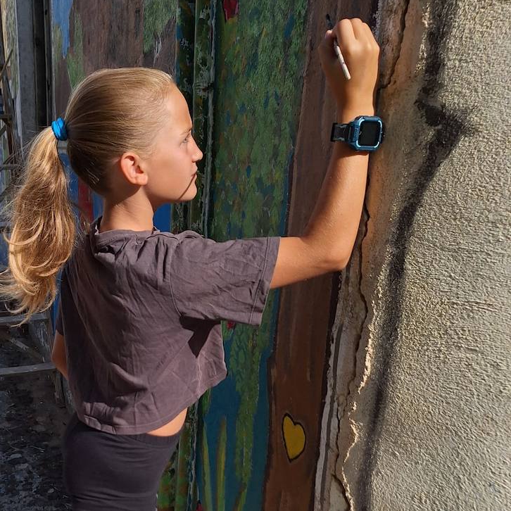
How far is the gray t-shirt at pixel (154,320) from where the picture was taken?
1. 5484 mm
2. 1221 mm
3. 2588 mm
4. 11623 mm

2

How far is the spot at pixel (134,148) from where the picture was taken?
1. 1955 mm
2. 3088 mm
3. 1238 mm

3

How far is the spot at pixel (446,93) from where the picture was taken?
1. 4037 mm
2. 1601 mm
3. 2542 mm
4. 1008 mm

4

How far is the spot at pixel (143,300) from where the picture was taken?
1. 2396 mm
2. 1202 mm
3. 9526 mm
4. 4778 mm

2

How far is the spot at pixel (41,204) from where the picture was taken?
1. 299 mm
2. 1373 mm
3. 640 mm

2

